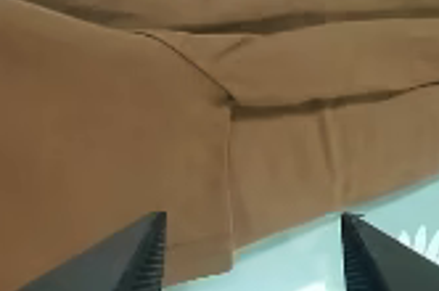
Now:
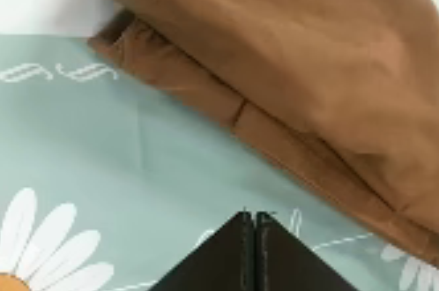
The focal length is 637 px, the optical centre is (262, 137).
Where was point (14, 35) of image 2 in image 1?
out of view
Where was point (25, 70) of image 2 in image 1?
out of view
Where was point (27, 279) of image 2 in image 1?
out of view
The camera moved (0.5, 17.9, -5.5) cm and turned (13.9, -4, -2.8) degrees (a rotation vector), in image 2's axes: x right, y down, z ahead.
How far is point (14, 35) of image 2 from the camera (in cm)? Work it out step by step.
Same point in image 1: out of view, so can't triangulate
Estimated depth ≈ 30.5 cm
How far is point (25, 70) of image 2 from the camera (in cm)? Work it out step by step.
Same point in image 1: out of view, so can't triangulate
Estimated depth ≈ 30.7 cm
